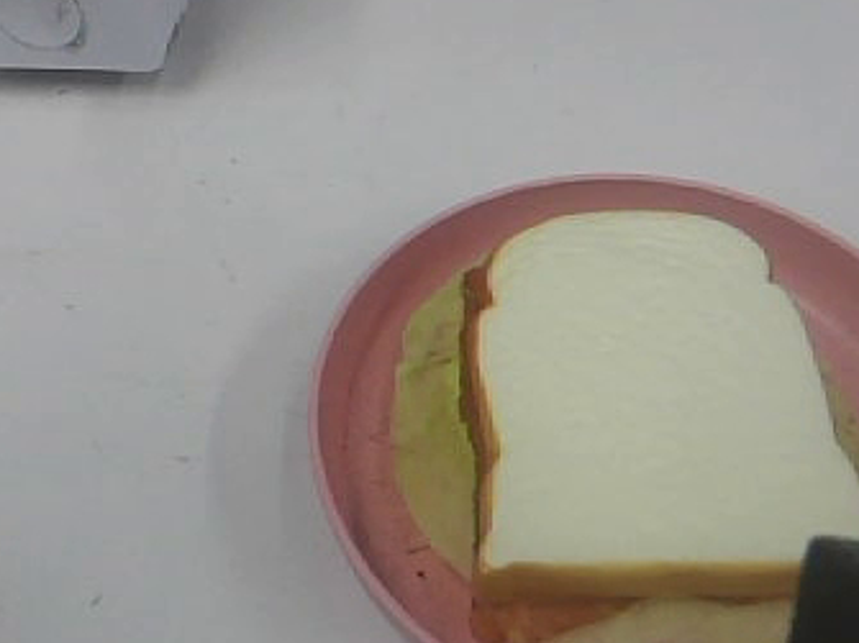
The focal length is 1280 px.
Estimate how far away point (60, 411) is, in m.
0.437
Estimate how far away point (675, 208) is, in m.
0.458
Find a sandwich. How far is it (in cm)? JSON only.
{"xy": [660, 406], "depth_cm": 37.5}
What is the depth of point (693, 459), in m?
0.363
